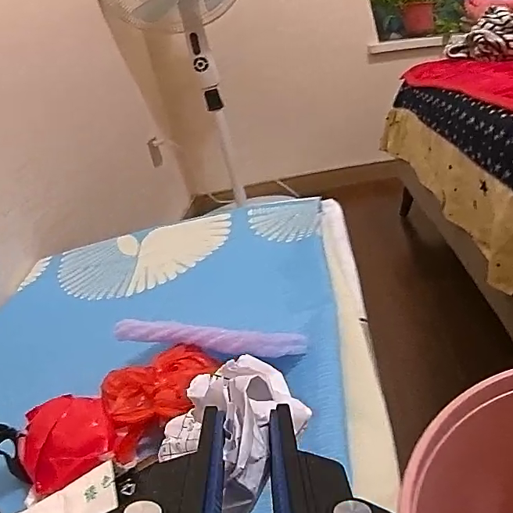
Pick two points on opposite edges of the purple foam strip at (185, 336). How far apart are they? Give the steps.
True size ≈ 15.8 cm
Opposite edges: (114, 330), (306, 348)
Apparent size = √((306 - 114)² + (348 - 330)²) = 193 px
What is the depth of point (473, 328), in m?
0.93
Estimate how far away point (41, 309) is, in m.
0.60
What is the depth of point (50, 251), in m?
0.80
